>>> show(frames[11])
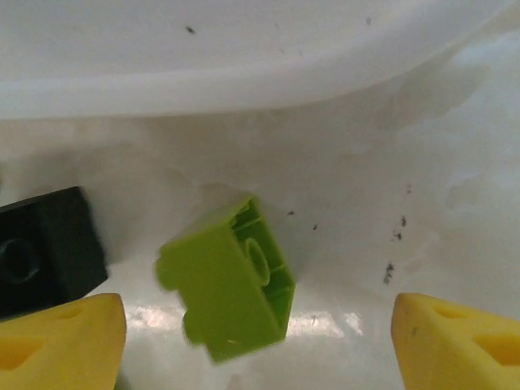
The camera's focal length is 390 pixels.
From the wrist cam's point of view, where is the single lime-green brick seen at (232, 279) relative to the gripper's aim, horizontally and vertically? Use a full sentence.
Move 1 centimetre left and 1 centimetre up to align with the single lime-green brick seen at (232, 279).
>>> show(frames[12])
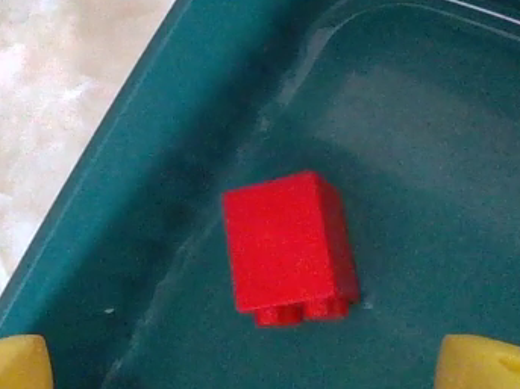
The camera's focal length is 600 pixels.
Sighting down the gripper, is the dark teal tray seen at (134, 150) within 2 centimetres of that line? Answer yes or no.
No
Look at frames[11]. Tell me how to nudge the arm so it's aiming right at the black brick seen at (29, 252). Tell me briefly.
Roughly 6 centimetres left and 0 centimetres up.
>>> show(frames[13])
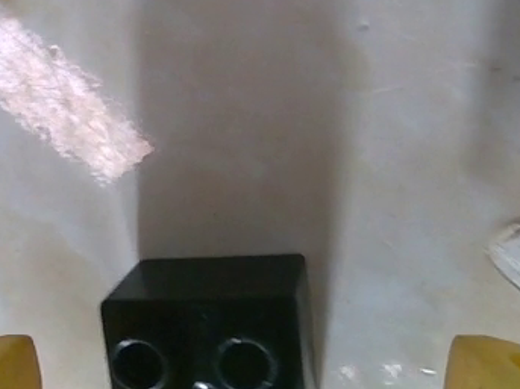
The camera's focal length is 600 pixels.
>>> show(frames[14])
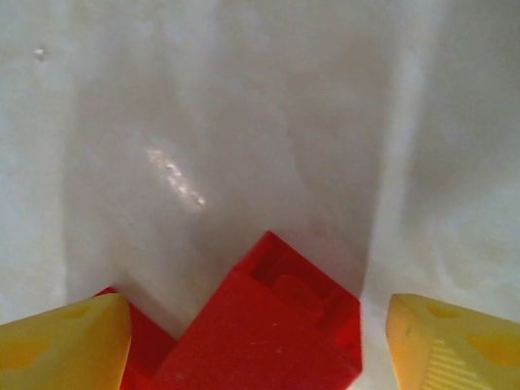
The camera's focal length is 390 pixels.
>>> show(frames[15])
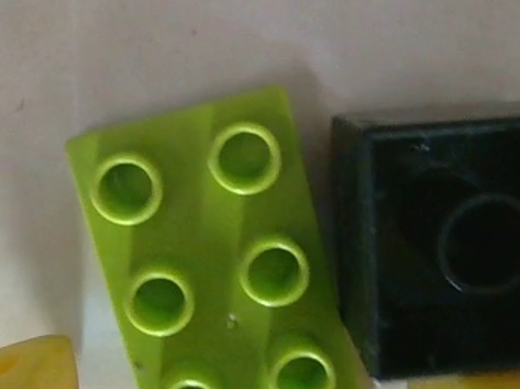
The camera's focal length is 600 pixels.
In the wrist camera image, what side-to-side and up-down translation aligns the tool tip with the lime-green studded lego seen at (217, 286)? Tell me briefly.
Jog 0 centimetres left and 2 centimetres up.
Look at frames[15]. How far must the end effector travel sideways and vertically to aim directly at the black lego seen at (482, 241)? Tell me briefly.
That's 3 centimetres right and 3 centimetres up.
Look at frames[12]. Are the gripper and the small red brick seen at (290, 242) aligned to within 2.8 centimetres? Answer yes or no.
No
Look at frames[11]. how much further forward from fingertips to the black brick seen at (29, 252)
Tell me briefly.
Looks like 2 centimetres.
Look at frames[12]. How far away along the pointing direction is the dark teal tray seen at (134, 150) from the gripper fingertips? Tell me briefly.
10 centimetres along the approach axis.
